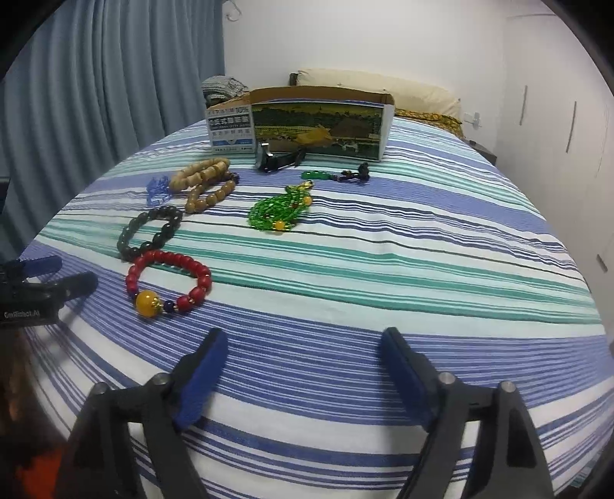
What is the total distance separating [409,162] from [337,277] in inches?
10.00

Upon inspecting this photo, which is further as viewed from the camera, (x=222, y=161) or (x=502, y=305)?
(x=222, y=161)

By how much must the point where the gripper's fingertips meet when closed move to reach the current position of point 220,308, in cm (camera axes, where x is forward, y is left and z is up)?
(0.2, 4.9, 1.1)

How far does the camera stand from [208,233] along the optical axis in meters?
0.18

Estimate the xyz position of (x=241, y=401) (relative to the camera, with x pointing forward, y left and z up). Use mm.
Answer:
(93, 28, -62)

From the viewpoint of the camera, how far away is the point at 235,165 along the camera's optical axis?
29.7 cm

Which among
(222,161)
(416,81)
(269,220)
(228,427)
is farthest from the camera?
(416,81)

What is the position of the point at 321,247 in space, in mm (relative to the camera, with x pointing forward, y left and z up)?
(168, -14, 13)

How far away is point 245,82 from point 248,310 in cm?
280.8

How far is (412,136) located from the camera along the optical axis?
1.411 ft

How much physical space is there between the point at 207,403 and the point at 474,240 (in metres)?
0.23

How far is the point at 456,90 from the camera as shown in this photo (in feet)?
4.97

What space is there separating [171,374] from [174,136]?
0.68 m

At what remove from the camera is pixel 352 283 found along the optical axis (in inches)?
5.65

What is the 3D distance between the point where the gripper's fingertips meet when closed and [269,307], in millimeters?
24

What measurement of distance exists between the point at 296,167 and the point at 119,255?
229 mm

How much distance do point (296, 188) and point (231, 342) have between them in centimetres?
15.5

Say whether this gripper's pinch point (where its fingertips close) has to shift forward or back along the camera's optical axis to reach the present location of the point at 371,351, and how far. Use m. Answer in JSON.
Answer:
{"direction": "back", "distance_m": 0.018}

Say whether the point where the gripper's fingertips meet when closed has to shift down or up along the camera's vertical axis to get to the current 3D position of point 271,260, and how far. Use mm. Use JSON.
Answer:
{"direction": "up", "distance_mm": 40}

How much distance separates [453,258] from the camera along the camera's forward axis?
158mm

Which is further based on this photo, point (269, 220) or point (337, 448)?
point (269, 220)

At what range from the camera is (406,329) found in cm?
11.8

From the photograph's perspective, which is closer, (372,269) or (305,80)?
(372,269)

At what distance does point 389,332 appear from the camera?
0.10m

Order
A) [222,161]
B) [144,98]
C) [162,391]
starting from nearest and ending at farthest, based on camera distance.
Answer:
1. [162,391]
2. [222,161]
3. [144,98]

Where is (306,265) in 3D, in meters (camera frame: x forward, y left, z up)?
(0.156, -0.002, 0.000)

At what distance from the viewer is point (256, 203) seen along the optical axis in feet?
0.65
